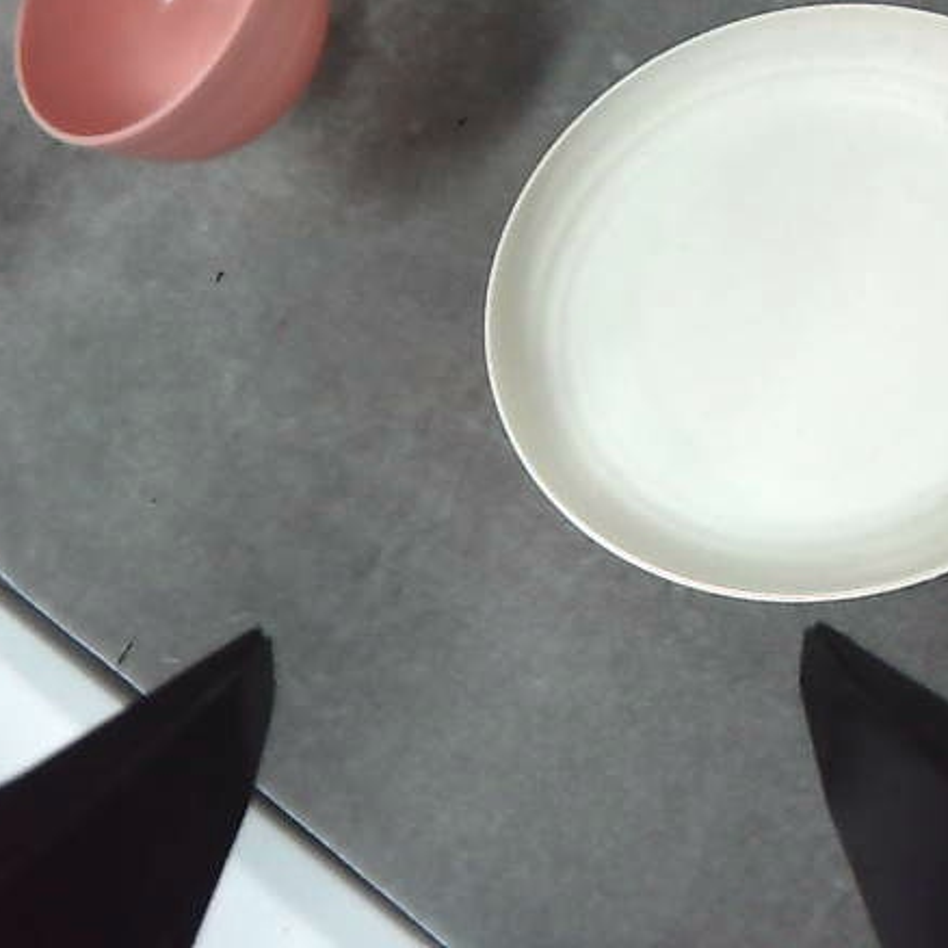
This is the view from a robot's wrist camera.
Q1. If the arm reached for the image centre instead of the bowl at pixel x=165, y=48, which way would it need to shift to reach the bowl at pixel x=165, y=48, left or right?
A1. Left.

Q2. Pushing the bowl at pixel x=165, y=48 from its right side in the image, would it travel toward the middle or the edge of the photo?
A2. The edge.

